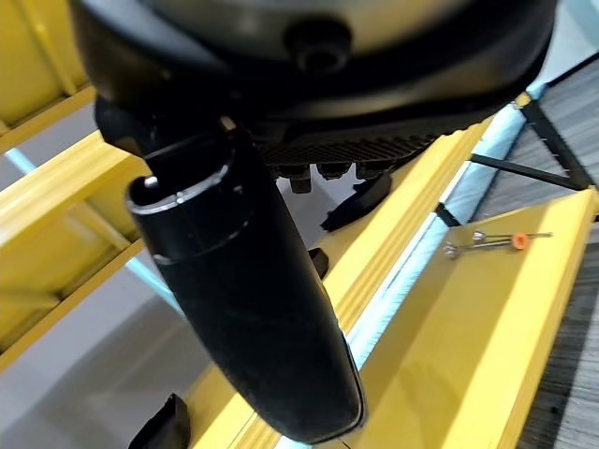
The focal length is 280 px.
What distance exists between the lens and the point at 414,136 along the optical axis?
65mm

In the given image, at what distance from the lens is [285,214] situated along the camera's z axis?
6.1 centimetres

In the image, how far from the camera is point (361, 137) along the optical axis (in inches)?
2.47

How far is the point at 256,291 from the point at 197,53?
1.67 inches

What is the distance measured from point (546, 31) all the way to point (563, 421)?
2.783 feet

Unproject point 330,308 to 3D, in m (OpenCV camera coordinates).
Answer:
(0.008, 0.019, 0.070)

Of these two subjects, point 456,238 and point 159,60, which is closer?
point 159,60

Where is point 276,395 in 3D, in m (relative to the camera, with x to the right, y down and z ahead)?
(-0.005, 0.039, 0.066)

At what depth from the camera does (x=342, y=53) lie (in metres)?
0.04

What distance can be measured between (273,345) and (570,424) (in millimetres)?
843

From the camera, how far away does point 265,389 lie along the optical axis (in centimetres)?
6.5

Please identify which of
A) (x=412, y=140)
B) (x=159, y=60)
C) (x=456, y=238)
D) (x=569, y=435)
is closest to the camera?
(x=159, y=60)

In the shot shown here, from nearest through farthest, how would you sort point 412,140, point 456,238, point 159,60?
point 159,60 < point 412,140 < point 456,238

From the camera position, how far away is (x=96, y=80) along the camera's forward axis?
0.166 ft

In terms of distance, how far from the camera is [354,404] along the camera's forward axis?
0.07 m

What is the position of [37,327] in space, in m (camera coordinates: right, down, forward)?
(-0.376, 0.139, 0.402)

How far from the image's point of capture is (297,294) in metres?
0.06

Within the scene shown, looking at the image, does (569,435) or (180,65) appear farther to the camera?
(569,435)

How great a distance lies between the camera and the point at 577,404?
0.57 metres

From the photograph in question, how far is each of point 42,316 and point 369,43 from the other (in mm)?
557

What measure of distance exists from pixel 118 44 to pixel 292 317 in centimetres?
5.7
